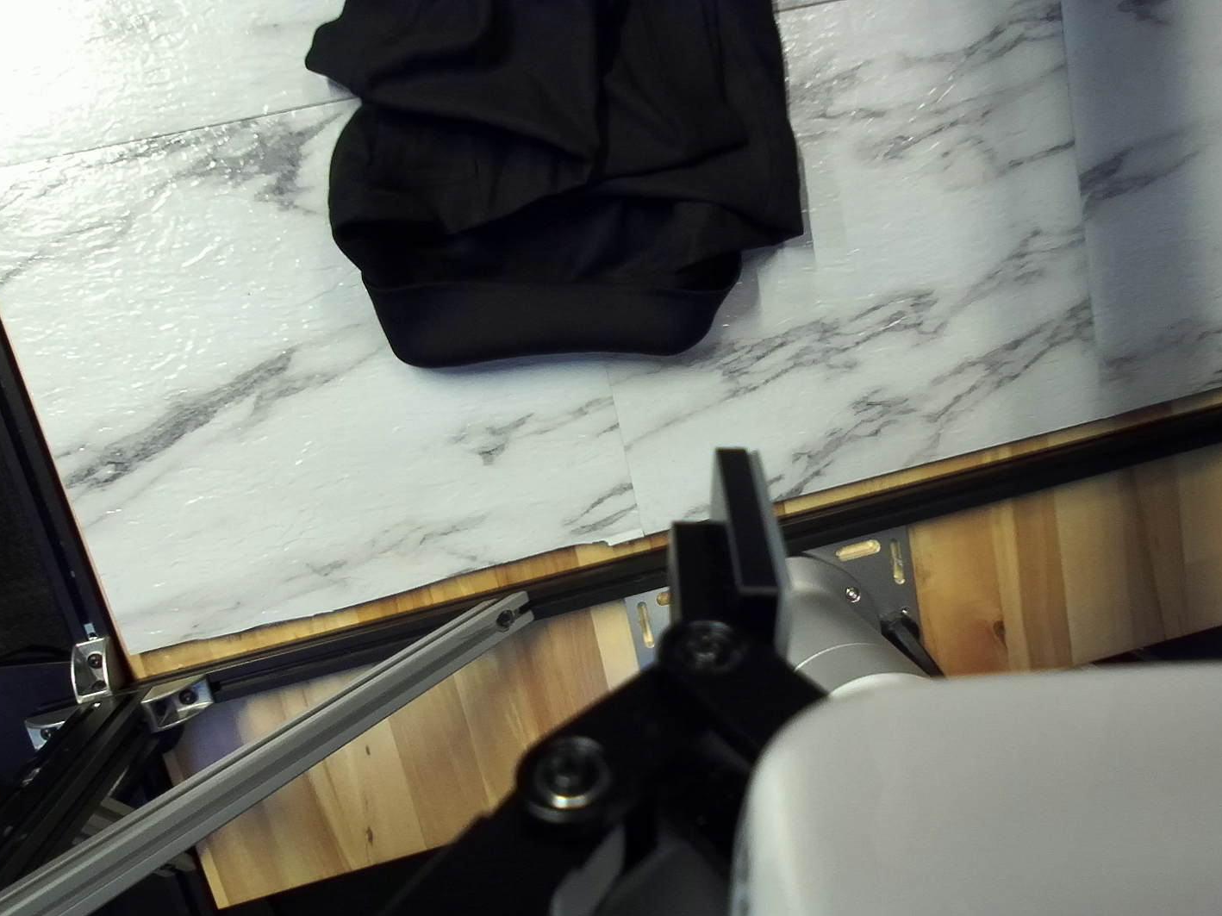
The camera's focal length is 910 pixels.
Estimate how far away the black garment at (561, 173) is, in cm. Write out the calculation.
True size ≈ 25.1 cm
Opposite edges: (331, 186), (795, 161)
Size in pixels = sqrt((795 - 331)^2 + (186 - 161)^2) = 465 px
Distance = focal length * true size / size in pixels = 910 * 25.1 / 465 = 49.1 cm
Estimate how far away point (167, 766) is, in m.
0.542
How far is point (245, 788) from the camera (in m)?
0.407
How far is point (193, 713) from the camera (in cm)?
51.0
